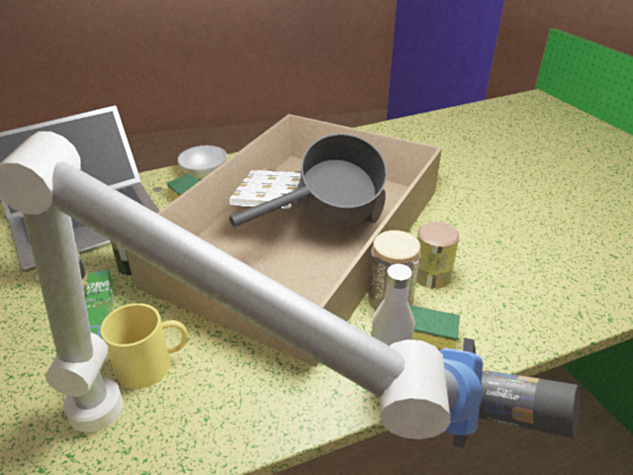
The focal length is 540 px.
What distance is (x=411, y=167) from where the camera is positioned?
51.32 inches

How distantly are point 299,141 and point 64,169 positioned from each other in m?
0.917

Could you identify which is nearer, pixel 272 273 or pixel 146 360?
pixel 146 360

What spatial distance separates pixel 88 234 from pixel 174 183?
23.2cm

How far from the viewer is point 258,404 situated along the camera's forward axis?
83.8 cm

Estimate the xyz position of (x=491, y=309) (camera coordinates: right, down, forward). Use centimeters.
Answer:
(31.4, 13.0, 100.8)

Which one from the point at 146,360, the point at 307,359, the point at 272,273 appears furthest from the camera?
the point at 272,273

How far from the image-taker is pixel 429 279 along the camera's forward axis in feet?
3.388

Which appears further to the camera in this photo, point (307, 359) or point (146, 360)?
point (307, 359)

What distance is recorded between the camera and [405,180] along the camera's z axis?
4.370ft

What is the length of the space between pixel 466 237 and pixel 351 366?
732mm

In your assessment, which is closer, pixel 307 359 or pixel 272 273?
pixel 307 359

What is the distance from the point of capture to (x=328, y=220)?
110.2 cm

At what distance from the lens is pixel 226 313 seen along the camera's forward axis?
0.939m

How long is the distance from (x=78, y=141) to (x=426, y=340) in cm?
92.4

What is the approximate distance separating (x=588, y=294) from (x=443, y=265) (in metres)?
0.277

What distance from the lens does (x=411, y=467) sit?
1706 mm

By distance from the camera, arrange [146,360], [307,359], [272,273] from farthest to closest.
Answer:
[272,273]
[307,359]
[146,360]

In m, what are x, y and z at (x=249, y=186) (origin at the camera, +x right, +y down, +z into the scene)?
(-0.141, -0.108, 1.143)

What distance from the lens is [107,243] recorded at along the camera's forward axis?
114.6 centimetres

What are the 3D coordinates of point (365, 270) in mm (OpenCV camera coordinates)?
(87, 59, 986)

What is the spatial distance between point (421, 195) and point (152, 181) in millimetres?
666

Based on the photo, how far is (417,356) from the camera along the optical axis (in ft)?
1.721
